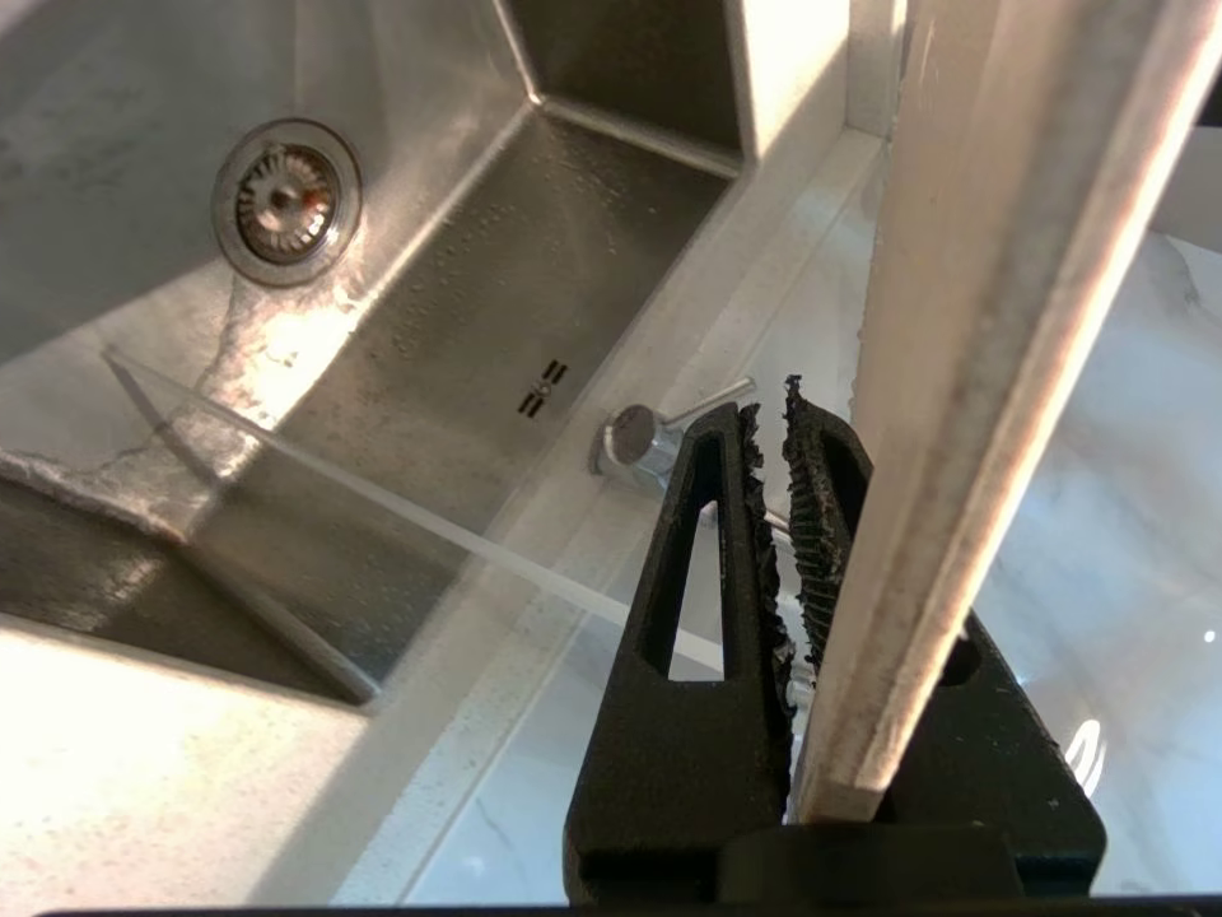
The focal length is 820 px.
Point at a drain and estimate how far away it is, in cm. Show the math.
Location: (289, 176)
Edge pixels: (286, 120), (286, 284)
Span in the image = 284 − 120 = 164 px
True span ≈ 11.2 cm
Distance from the camera = focal length × true span ÷ span in the image = 820 × 11.2 ÷ 164 = 56.0 cm
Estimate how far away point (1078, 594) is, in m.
0.606
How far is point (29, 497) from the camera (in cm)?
47.9
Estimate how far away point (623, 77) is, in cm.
65.2
